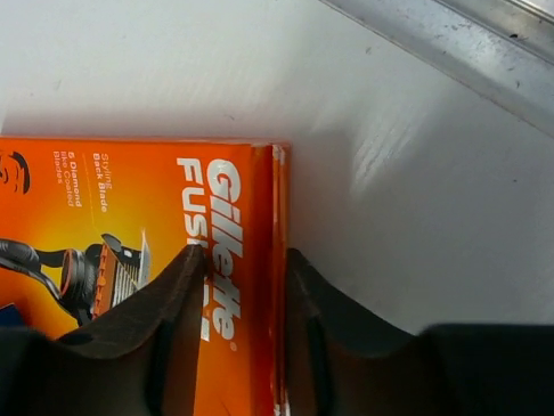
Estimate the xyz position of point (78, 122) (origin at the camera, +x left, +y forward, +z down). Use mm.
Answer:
(88, 192, -38)

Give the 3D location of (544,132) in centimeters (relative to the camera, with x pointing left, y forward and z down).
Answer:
(-6.7, 11.7, -1.9)

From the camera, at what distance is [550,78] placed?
4.55 inches

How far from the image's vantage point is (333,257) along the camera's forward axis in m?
0.15

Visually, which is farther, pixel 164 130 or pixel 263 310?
pixel 164 130

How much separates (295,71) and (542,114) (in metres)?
0.07

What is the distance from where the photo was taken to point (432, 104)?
4.98 inches

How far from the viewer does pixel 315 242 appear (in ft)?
0.49

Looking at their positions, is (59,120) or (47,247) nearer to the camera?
(47,247)

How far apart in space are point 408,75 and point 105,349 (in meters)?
0.11

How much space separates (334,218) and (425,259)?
0.03m

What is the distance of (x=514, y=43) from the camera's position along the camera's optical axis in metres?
0.12

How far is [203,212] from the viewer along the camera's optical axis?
0.435 feet

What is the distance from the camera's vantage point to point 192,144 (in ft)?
0.42

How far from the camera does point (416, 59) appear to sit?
12.7cm

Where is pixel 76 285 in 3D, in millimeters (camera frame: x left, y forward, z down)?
(77, 169, 30)

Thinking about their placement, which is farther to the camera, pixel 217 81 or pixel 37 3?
pixel 37 3

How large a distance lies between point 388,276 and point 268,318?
39 mm

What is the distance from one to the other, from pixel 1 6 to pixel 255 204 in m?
0.18

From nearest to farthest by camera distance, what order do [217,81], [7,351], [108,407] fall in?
[7,351], [108,407], [217,81]

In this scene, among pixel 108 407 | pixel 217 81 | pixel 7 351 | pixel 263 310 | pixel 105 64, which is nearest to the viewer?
pixel 7 351

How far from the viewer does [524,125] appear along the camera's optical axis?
0.12 metres

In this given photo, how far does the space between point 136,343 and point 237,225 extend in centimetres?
6.3
